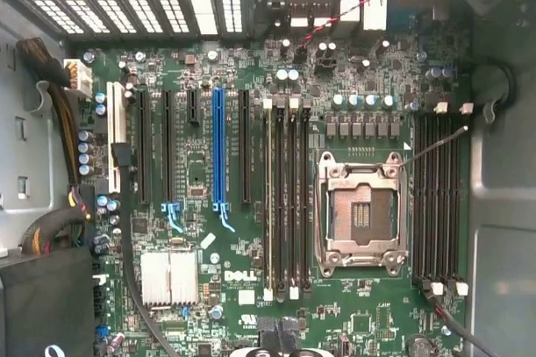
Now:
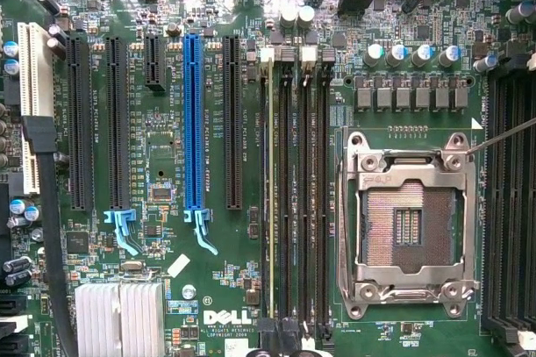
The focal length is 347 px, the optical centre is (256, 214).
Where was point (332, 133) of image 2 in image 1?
[311, 152]
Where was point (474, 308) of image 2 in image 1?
[406, 270]
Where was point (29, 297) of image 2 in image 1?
[106, 262]
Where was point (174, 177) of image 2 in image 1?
[205, 181]
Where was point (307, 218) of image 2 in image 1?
[294, 209]
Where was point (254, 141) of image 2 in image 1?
[259, 158]
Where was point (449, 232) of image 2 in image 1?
[389, 218]
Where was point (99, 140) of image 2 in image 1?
[155, 157]
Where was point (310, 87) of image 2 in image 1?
[295, 122]
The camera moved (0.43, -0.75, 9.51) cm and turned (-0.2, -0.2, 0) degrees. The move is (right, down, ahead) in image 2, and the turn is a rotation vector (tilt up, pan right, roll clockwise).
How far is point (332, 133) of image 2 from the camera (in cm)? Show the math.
Match in image 1: (311, 152)
Lens distortion: small
With the camera's turn undone = (311, 152) rotated by (0.2, 0.2, 0) degrees = (312, 151)
Shift in x = 312 - 332 = -20 px
Pixels from centre = 312 - 256 = 56 px
Depth = (focal length · move right - pixels from centre · move ahead) / shift = (347 · 0.43 - 56 · 9.51) / (-20) = (149.21 - 532.56) / (-20) = -383.35 / (-20) = 19.2 cm
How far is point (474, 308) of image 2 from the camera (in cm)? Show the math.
Match in image 1: (406, 270)
Lens distortion: small
With the camera's turn undone = (406, 270) rotated by (0.2, 0.2, 0) degrees = (407, 269)
Shift in x = 407 - 474 = -67 px
Pixels from centre = 407 - 256 = 151 px
Depth = (focal length · move right - pixels from centre · move ahead) / shift = (347 · 0.43 - 151 · 9.51) / (-67) = (149.21 - 1436.01) / (-67) = -1286.8 / (-67) = 19.2 cm
